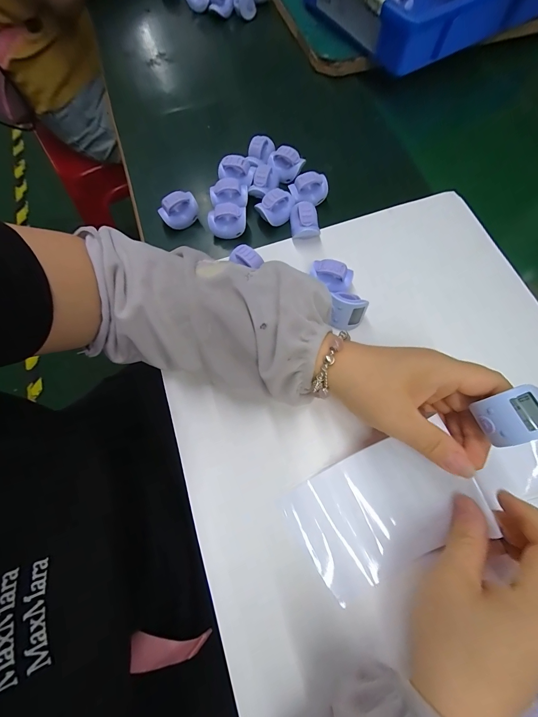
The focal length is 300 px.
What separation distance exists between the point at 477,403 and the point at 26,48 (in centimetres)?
88.0

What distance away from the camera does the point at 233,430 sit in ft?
0.876

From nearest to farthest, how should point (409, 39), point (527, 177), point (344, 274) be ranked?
point (344, 274), point (409, 39), point (527, 177)

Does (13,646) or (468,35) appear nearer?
(13,646)

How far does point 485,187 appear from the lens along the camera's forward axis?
1.152 m

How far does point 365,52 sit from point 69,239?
44.3cm

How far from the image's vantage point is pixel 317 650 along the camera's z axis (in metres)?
0.219

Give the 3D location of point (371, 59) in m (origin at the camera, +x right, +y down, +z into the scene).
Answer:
(0.134, -0.392, 0.397)

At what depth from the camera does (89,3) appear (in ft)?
1.633

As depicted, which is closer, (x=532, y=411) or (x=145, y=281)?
(x=532, y=411)

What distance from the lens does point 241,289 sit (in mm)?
231

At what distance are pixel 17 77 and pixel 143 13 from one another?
284 mm

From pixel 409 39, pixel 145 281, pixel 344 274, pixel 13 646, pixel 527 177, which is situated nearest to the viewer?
pixel 13 646

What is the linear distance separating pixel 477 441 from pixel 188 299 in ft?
0.757

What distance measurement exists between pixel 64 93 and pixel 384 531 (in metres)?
0.893

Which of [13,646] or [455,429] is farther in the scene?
[455,429]

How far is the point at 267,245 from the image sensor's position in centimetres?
32.7

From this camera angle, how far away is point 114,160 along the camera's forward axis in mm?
700

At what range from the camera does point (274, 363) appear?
0.217 m

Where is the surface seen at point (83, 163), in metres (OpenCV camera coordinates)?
(-0.439, -0.461, 0.717)

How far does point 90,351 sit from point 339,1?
53.5 centimetres

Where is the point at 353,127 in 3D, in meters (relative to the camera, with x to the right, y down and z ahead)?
(0.165, -0.450, 0.589)

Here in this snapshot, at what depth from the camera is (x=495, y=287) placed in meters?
0.340
